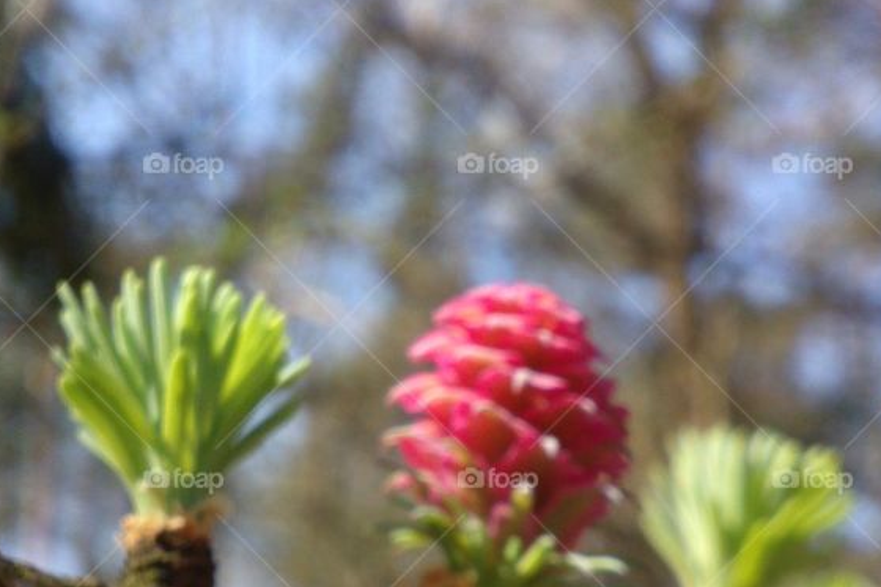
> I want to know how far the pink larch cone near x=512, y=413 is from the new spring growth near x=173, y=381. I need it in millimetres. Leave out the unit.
18
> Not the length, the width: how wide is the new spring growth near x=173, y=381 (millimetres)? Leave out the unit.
13
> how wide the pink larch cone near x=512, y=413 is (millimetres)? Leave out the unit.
13
